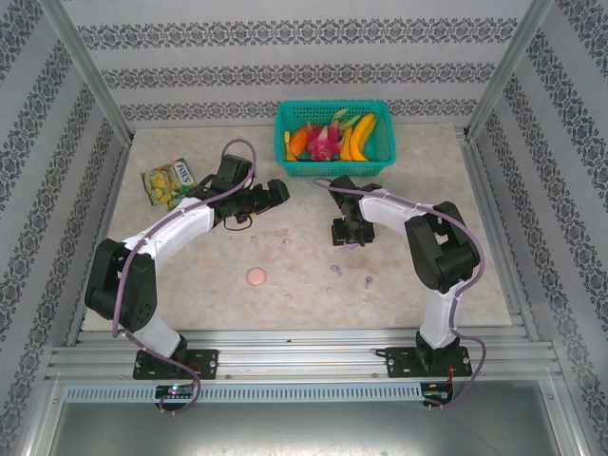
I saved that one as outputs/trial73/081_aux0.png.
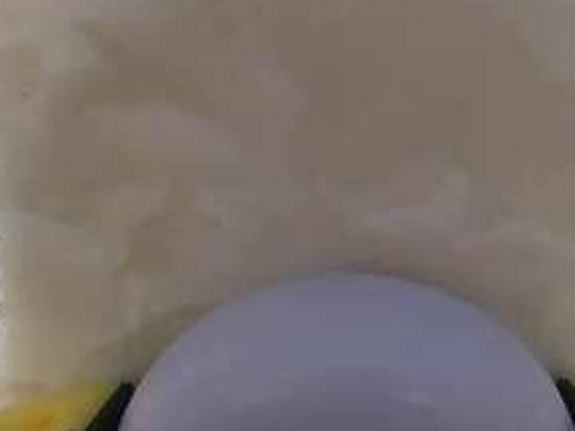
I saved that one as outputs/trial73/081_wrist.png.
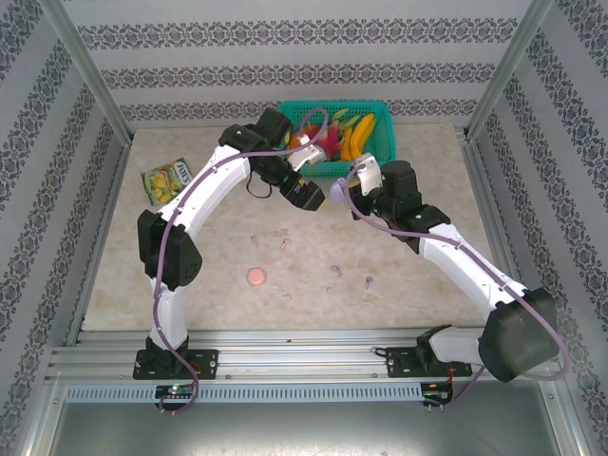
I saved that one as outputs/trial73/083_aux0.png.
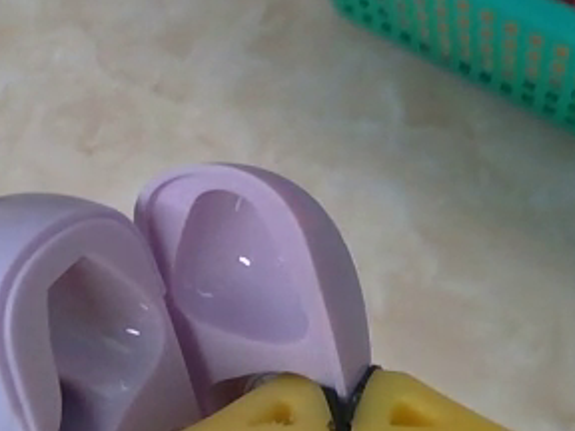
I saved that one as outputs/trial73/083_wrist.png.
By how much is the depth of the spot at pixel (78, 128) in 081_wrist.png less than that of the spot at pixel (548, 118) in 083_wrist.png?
26.2 centimeters

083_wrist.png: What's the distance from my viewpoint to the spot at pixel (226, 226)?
8.4 centimeters

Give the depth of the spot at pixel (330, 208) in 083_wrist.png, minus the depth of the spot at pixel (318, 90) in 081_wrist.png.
26.6 centimeters

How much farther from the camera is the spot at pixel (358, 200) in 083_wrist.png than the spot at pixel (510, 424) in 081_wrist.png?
27.0 centimeters

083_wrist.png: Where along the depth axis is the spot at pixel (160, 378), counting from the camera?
8.5 centimeters

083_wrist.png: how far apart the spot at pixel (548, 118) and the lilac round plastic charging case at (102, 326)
29.9 centimeters

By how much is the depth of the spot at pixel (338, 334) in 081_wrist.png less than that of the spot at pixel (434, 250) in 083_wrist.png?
25.5 centimeters

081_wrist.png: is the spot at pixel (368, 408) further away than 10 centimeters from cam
no

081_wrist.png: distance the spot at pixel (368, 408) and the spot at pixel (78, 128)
4.0 centimeters

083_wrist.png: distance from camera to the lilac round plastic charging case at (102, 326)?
8.3 centimeters

